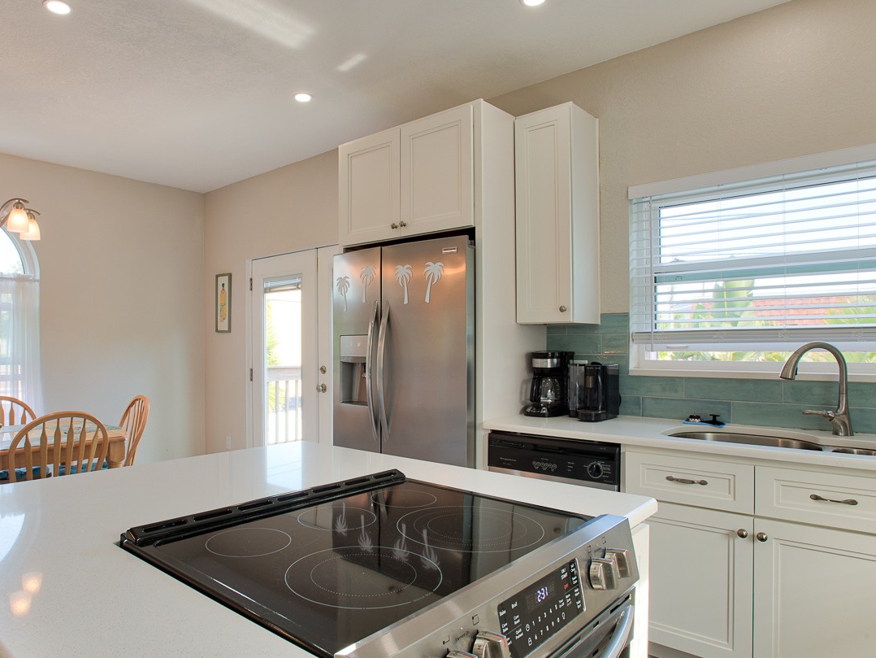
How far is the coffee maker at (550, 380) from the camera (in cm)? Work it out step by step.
Edges: (550, 350), (544, 417)
True size ≈ 33.3 cm
Size in pixels = √((550 − 544)² + (417 − 350)²) = 67 px
Focal length ≈ 600 px
Distance from the camera = focal length × true size / size in pixels = 600 × 33.3 / 67 = 298.2 cm
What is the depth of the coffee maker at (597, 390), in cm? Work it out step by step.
Edges: (594, 361), (594, 421)
True size ≈ 28.2 cm
Size in pixels = 421 − 361 = 60 px
Distance from the camera = focal length × true size / size in pixels = 600 × 28.2 / 60 = 282.0 cm
